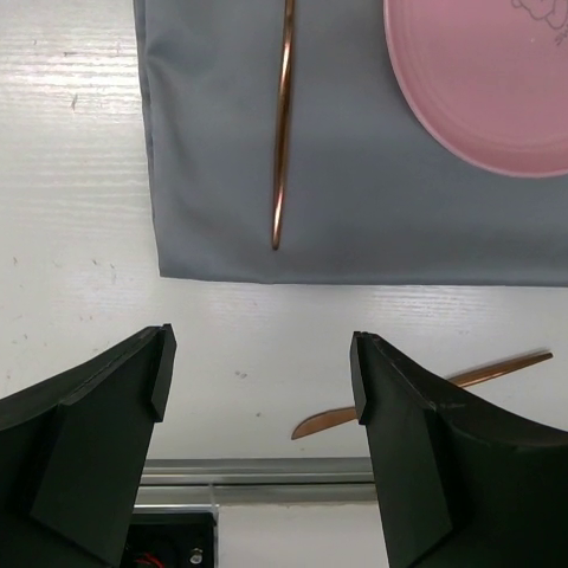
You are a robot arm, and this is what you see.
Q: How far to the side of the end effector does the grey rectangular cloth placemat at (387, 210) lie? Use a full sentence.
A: To line the gripper up with the grey rectangular cloth placemat, it needs to move 0.075 m right.
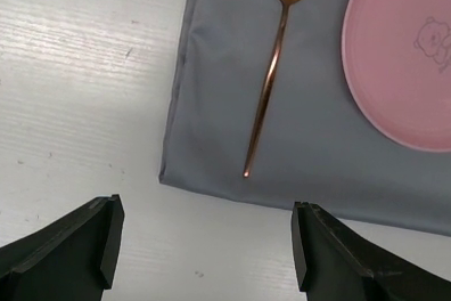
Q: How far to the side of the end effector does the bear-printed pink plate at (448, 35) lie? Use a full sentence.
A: To line the gripper up with the bear-printed pink plate, it needs to move 0.210 m right.
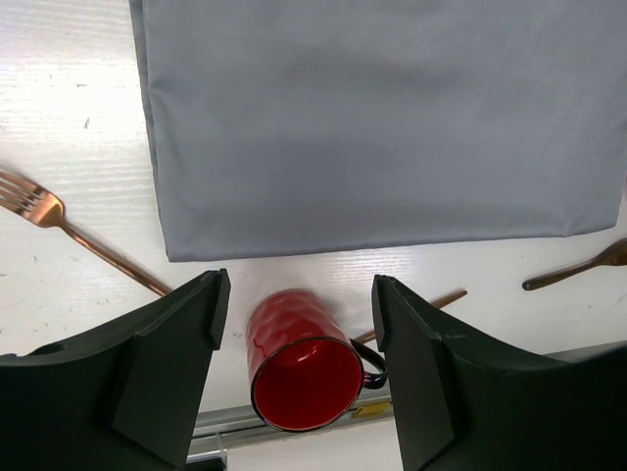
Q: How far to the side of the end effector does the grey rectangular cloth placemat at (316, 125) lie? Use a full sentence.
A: To line the gripper up with the grey rectangular cloth placemat, it needs to move 0.007 m right.
